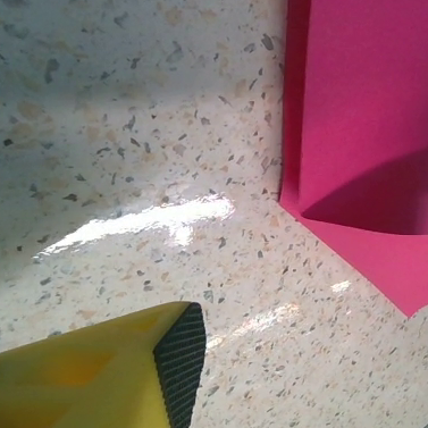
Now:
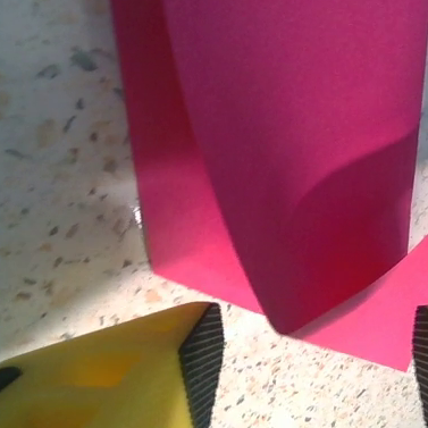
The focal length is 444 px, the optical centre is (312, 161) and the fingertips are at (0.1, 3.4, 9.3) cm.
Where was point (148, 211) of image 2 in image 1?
[283, 154]
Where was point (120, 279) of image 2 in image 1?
[259, 203]
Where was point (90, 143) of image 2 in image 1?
[260, 99]
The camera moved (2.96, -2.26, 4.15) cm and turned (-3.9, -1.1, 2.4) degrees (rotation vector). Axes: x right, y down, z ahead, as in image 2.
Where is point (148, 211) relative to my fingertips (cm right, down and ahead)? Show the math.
Same point in image 1: (283, 154)
Lens distortion: small
Without the rotation = (283, 154) rotated by (3.9, 1.1, -2.4) degrees = (291, 125)
Parallax in x = 291 - 148 = 143 px
Pixels from centre = 291 - 312 = -21 px
Depth = (focal length * move right - pixels from centre * move ahead) / parallax = (444 * 2.96 - (-21) * 4.15) / 143 = (1314.24 - (-87.15)) / 143 = 1401.39 / 143 = 9.8 cm
Right of the camera = (x - centre x) * depth / focal length = (148 - 312) * 9.8 / 444 = -3.6 cm
Down from the camera = (y - centre y) * depth / focal length = (211 - 161) * 9.8 / 444 = 1.1 cm
Offset = (right, down, depth) - fingertips = (-3.6, 1.1, 9.8) - (0.1, 3.4, 9.3) = (-3.7, -2.3, 0.5) cm
Would the fingertips close on that exact spot? no
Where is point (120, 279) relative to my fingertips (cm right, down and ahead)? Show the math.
Same point in image 1: (259, 203)
Lens distortion: small
Without the rotation = (259, 203) rotated by (3.9, 1.1, -2.4) degrees = (269, 175)
Parallax in x = 269 - 120 = 149 px
Pixels from centre = 269 - 312 = -43 px
Depth = (focal length * move right - pixels from centre * move ahead) / parallax = (444 * 2.96 - (-43) * 4.15) / 149 = (1314.24 - (-178.45)) / 149 = 1492.69 / 149 = 10.0 cm
Right of the camera = (x - centre x) * depth / focal length = (120 - 312) * 10.0 / 444 = -4.3 cm
Down from the camera = (y - centre y) * depth / focal length = (279 - 161) * 10.0 / 444 = 2.7 cm
Offset = (right, down, depth) - fingertips = (-4.3, 2.7, 10.0) - (0.1, 3.4, 9.3) = (-4.4, -0.7, 0.7) cm
Would the fingertips close on that exact spot? maybe
